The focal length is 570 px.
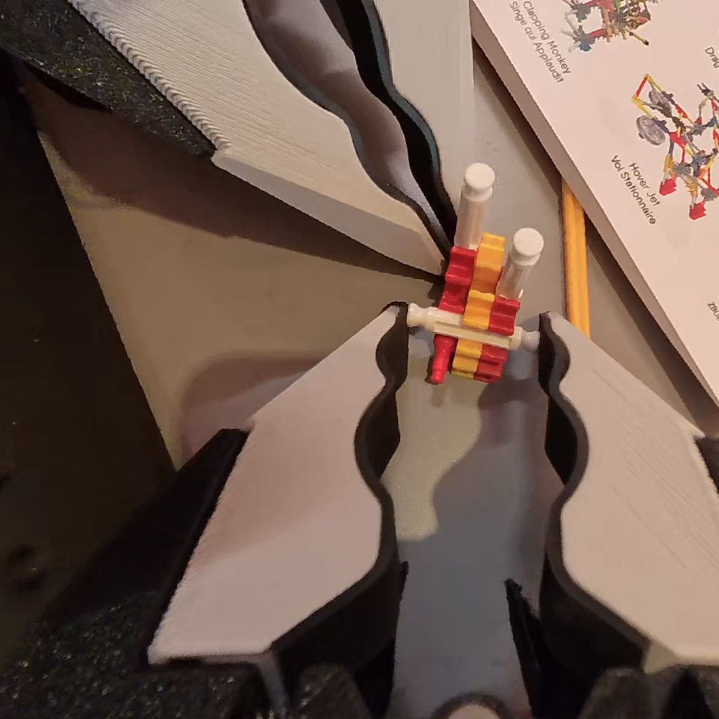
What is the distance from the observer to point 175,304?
16.3 cm

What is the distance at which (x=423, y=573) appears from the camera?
139 millimetres

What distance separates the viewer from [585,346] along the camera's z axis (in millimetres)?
111

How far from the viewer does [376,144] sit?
16.9 centimetres

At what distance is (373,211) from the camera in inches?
5.15

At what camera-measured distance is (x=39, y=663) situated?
0.068 meters

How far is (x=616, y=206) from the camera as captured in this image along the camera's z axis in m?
0.141

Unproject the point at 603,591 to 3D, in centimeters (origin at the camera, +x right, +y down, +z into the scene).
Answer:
(3.0, 2.8, 6.3)

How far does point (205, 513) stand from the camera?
8.4cm

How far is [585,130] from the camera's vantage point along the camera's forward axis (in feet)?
0.483

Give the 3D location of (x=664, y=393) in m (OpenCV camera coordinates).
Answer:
(0.085, 0.009, 0.142)

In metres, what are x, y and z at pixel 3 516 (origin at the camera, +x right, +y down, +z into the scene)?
(-0.069, 0.032, 0.134)
